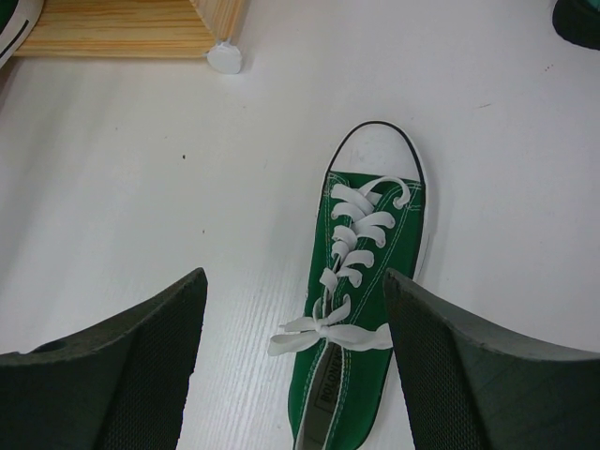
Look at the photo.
- What's the minimum gripper opening that fits around the white round corner connector, in cm?
- Just about 4 cm.
- hey which is further back, the white round corner connector or the green sneaker @ (371, 220)
- I think the white round corner connector.
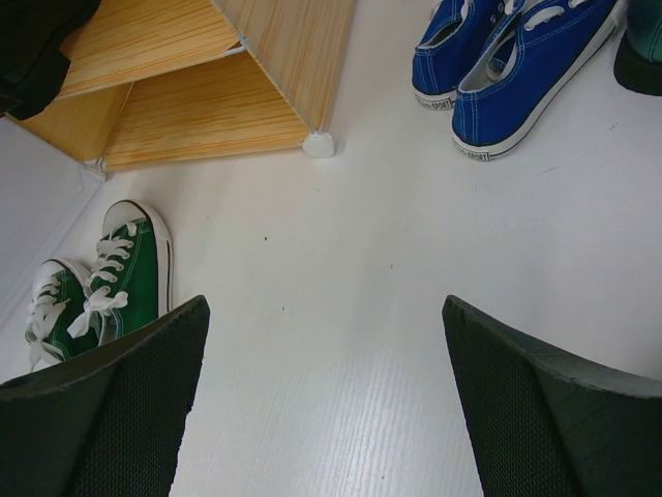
- hey which is further back, the blue sneaker @ (552, 35) or the green sneaker @ (129, 284)
- I think the green sneaker.
